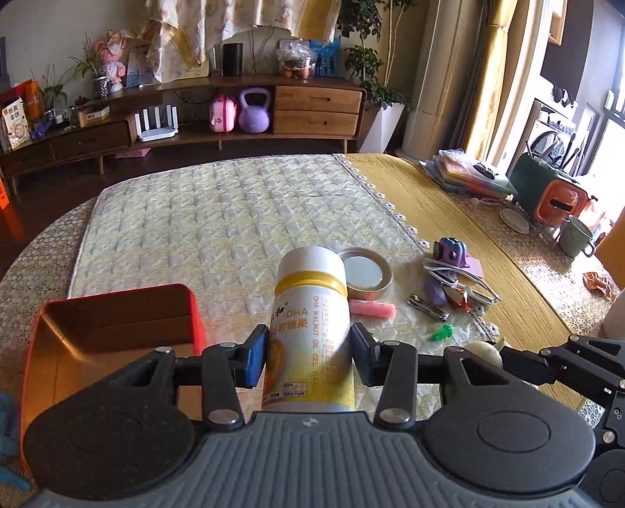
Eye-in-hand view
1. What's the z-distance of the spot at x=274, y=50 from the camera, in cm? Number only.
146.1
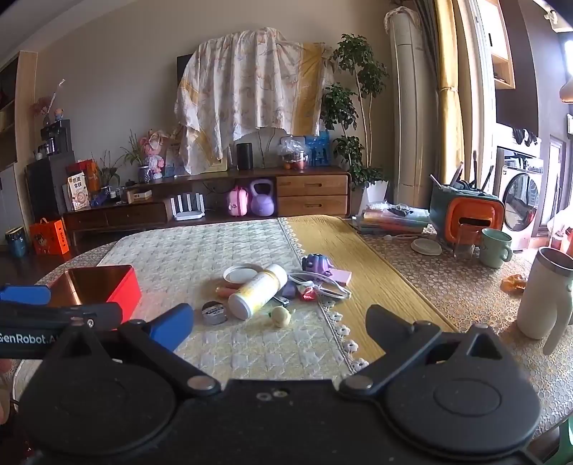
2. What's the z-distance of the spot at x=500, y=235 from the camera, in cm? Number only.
48.9
